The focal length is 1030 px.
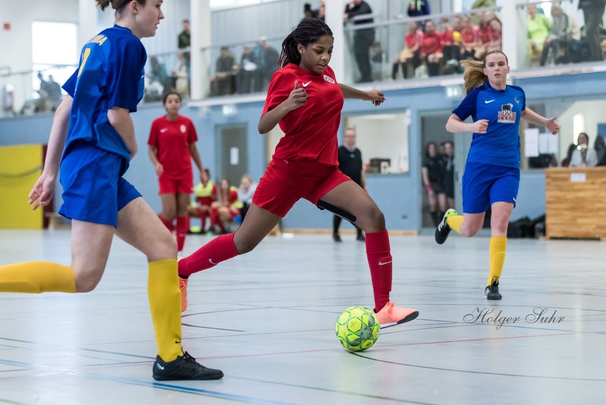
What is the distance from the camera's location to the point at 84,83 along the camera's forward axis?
443cm

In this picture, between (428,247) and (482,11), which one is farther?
(482,11)

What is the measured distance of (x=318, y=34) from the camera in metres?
5.90

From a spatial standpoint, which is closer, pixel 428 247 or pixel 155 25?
pixel 155 25

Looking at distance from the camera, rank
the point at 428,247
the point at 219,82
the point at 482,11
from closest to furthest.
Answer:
the point at 428,247
the point at 482,11
the point at 219,82

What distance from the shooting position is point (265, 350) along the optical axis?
5.41m

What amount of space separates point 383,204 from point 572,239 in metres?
5.98

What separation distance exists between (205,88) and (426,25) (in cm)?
791

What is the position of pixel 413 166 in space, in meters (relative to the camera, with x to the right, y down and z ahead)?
(2.69, -0.88, 25.05)

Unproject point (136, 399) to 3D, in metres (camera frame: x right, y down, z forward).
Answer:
(-0.65, 0.77, 4.03)

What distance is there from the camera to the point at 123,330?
643 cm

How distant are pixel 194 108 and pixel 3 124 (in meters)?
9.70

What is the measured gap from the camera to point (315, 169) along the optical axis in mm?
6037

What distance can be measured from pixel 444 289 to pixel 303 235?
1679 centimetres

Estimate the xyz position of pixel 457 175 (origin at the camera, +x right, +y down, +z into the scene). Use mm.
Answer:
(3622, -623, 24087)

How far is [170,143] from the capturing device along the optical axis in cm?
1322

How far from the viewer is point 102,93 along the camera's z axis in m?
4.43

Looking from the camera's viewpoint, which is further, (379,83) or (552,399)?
(379,83)

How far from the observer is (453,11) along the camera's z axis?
30474 mm

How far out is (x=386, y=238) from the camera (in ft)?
19.7

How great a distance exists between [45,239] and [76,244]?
66.1 ft

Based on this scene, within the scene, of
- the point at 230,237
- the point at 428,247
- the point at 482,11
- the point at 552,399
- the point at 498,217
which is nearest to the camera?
the point at 552,399

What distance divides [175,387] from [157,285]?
46cm
